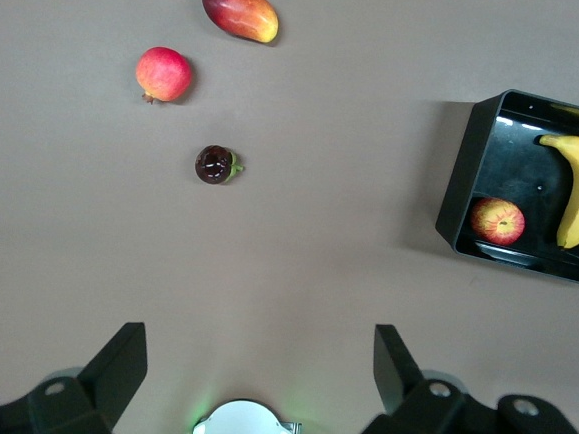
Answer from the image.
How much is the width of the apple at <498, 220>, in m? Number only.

0.081

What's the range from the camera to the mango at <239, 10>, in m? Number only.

0.557

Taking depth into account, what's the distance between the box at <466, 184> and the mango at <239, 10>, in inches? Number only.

16.4

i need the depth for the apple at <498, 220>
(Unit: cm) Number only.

59.1

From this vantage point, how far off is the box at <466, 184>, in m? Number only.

0.568

